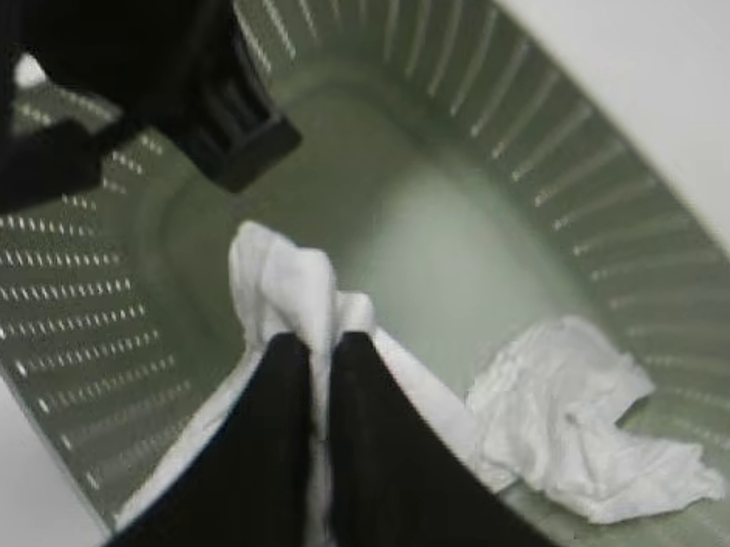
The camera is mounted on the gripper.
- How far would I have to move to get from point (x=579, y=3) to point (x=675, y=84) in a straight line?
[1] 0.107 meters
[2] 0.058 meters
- 2
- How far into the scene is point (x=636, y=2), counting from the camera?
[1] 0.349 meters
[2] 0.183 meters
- 1
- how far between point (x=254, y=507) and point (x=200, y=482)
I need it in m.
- 0.008 meters
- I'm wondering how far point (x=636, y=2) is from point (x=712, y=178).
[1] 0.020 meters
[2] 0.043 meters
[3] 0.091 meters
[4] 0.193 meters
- 3
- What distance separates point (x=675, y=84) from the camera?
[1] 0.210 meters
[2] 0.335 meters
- 2
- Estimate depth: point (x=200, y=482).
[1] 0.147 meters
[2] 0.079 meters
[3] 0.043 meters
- 2
